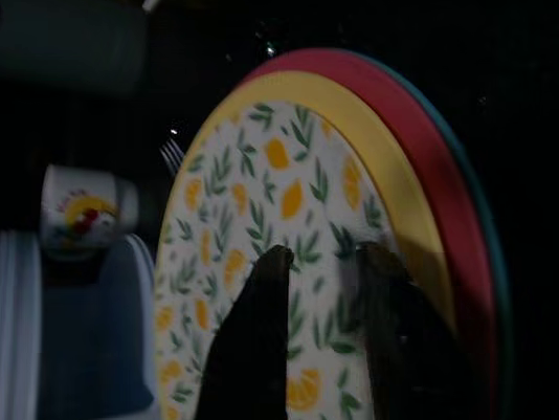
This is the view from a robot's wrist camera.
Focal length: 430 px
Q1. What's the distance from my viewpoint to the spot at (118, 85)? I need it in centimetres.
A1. 46.3

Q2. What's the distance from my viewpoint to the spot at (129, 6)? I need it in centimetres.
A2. 47.8

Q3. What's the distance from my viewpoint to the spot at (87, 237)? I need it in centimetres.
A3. 41.2

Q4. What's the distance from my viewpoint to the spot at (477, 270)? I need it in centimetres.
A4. 9.3

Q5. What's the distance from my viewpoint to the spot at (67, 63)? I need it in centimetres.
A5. 42.9

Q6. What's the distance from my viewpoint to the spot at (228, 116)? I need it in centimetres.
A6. 20.6

